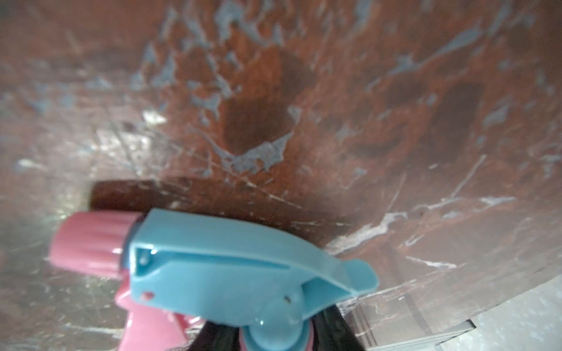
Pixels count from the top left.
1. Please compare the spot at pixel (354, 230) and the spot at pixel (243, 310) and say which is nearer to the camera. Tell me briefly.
It looks like the spot at pixel (243, 310) is nearer.
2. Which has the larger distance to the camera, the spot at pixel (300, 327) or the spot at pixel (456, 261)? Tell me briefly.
Looks like the spot at pixel (456, 261).
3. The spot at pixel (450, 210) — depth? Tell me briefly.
Depth: 87 millimetres.
